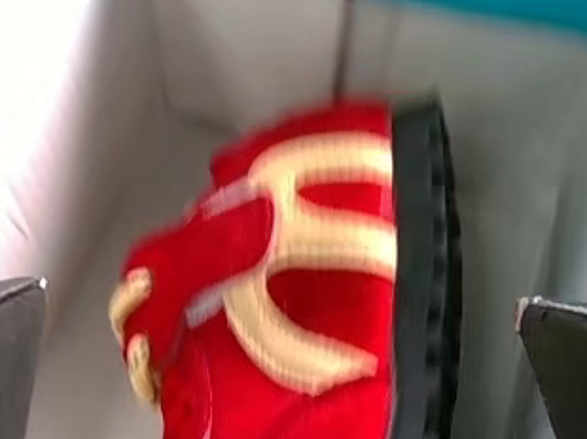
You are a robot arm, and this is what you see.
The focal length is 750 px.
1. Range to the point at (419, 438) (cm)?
Its depth is about 15.5 centimeters.
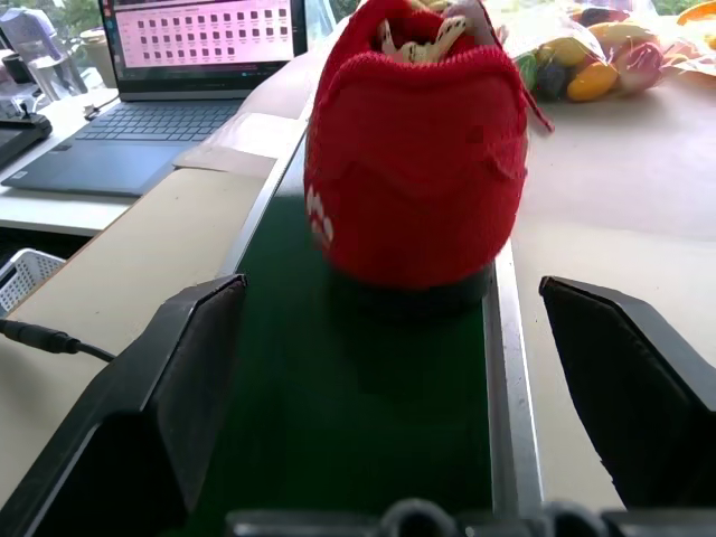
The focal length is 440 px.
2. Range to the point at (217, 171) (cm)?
Its depth is about 34.2 centimeters.
